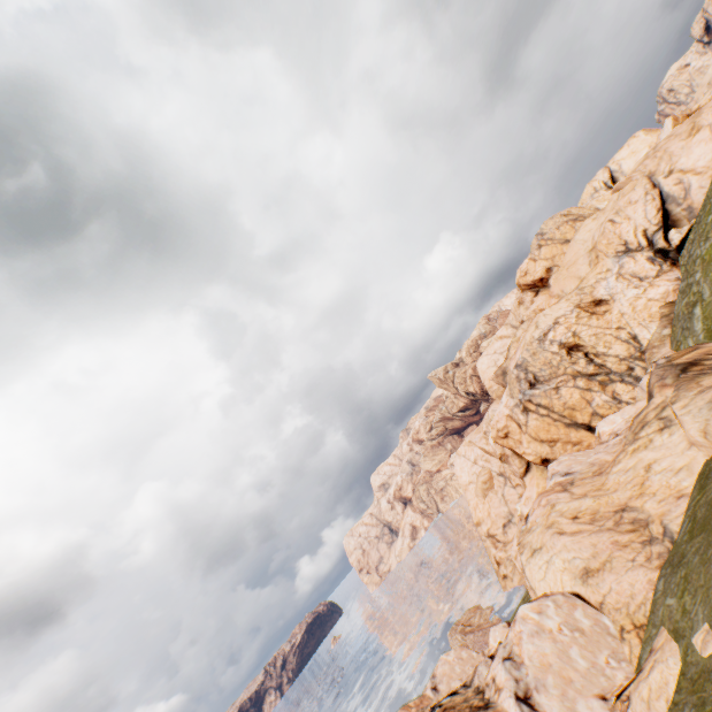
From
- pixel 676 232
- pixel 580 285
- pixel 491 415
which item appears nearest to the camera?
pixel 676 232

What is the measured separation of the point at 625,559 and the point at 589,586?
2.32 m

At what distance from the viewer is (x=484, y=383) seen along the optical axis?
238 ft

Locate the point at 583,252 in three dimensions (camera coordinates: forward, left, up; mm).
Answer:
(48572, -30464, 13712)

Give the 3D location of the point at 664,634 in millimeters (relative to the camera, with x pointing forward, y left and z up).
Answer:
(14191, -12176, -10954)

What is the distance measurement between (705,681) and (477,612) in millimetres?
61696

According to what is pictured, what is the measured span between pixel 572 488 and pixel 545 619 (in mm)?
10743

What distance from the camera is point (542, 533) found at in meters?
23.7

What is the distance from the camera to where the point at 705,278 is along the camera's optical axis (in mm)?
27512

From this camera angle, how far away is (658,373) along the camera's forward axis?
25.9m

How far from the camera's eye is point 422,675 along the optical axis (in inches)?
2490

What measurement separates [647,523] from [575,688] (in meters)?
9.12

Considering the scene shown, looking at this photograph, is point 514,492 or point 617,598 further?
point 514,492

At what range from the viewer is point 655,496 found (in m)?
20.3

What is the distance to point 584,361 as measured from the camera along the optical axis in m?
40.9

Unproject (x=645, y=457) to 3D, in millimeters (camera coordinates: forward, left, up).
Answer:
(23119, -18565, -6469)

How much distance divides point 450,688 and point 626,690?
30.3 meters

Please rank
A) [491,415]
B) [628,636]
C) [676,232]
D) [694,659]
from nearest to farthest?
[694,659]
[628,636]
[676,232]
[491,415]

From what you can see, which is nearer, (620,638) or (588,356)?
(620,638)

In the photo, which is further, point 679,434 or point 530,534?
point 530,534

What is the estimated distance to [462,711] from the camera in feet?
52.8

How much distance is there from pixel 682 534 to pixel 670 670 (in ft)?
20.8

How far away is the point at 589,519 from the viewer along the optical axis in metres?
22.2
